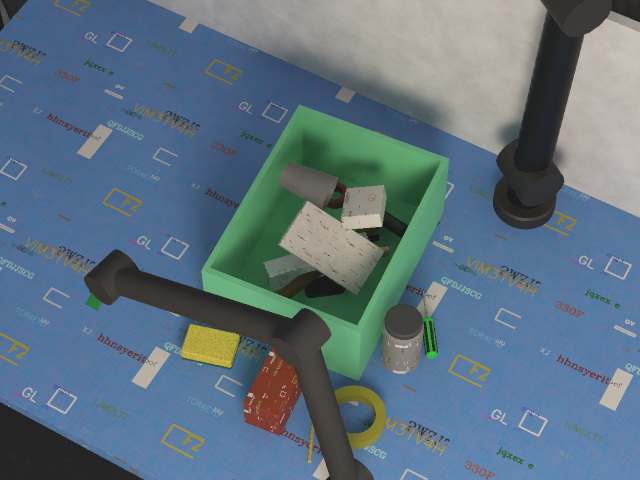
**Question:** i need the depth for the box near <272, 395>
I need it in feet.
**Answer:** Measured from the camera, the box near <272, 395> is 8.8 feet away.

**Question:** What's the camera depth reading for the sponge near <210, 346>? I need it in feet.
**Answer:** From the look of it, the sponge near <210, 346> is 9.2 feet from the camera.

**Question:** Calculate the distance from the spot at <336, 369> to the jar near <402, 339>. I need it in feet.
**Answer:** Between the spot at <336, 369> and the jar near <402, 339>, the distance is 0.5 feet.

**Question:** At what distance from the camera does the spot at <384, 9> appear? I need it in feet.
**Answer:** Relative to the camera, the spot at <384, 9> sits at a depth of 9.6 feet.

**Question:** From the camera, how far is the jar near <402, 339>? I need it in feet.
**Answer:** The jar near <402, 339> lies at roughly 8.9 feet from the camera.

